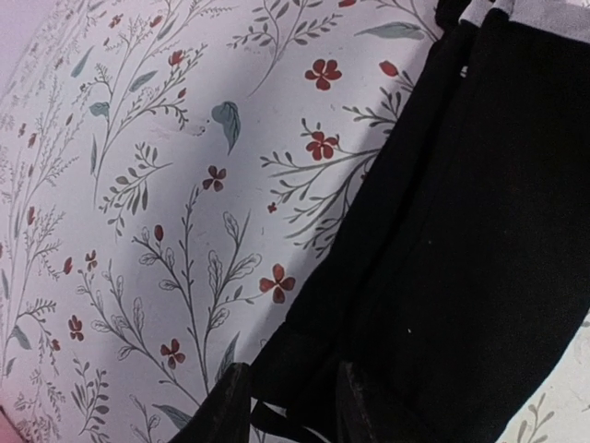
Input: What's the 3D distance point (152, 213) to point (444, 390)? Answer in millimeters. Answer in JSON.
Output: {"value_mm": 146}
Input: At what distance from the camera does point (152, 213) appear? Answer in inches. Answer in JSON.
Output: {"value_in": 5.7}
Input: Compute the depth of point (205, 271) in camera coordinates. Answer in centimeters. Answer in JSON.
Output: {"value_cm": 13.1}
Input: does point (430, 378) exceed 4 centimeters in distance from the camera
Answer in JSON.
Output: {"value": true}
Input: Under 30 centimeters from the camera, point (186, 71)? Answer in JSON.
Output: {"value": true}
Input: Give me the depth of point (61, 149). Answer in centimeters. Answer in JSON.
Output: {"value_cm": 18.5}
